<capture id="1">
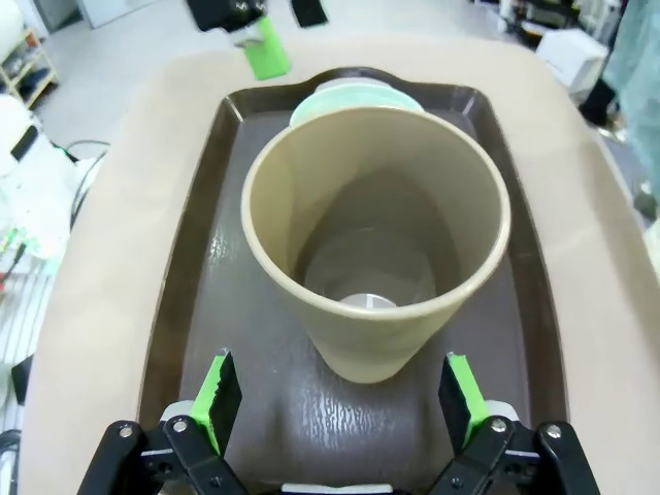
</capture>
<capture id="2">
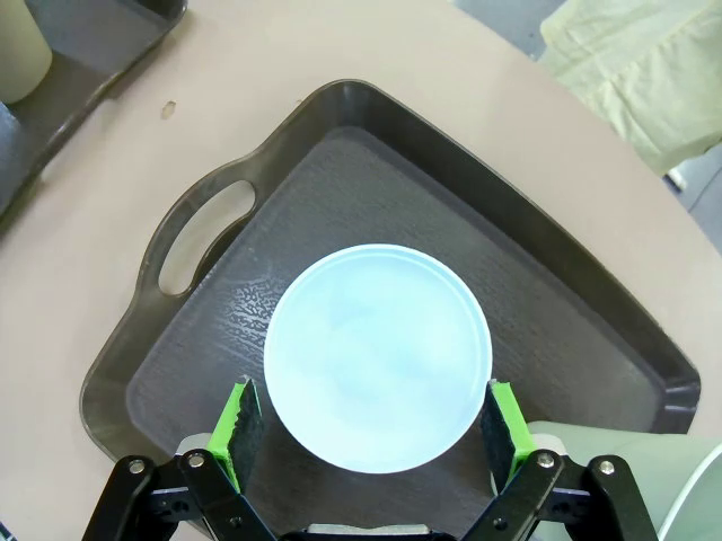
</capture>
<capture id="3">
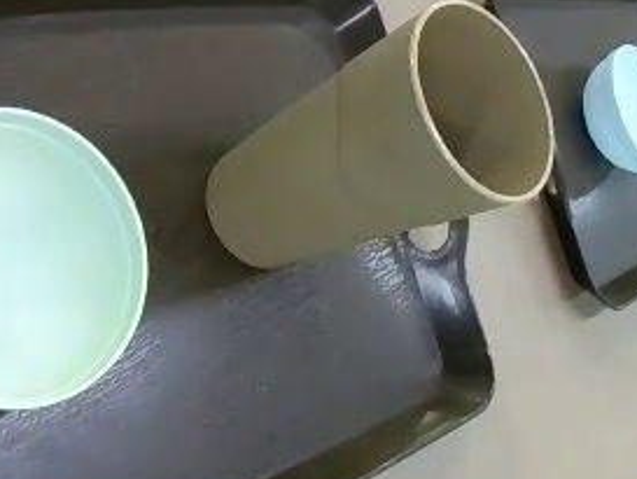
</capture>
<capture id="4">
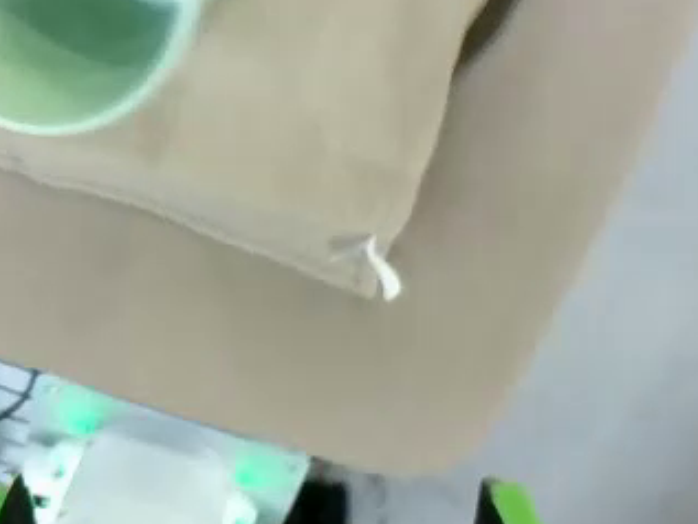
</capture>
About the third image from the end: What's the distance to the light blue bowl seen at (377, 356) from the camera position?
~0.194 metres

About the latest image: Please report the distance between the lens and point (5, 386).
~0.643 metres

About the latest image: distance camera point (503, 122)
~0.382 metres

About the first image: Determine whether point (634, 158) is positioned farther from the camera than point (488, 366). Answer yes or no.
Yes

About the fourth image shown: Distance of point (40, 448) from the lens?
~0.663 metres

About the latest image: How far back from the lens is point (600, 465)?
~1.703 metres

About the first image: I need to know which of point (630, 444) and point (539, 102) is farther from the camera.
Point (539, 102)

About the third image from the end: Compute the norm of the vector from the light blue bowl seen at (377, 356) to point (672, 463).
~0.141 metres

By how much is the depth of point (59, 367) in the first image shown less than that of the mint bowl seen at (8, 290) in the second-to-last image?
0.091 metres

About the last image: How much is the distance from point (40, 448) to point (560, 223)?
~0.498 metres

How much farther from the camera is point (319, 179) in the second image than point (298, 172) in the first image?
0.116 metres

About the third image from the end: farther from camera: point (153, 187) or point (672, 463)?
Point (153, 187)

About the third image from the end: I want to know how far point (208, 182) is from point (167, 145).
~0.068 metres

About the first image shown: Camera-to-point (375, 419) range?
~0.224 metres

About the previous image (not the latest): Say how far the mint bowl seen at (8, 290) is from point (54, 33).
~0.138 metres

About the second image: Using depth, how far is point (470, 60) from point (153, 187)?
~0.259 metres

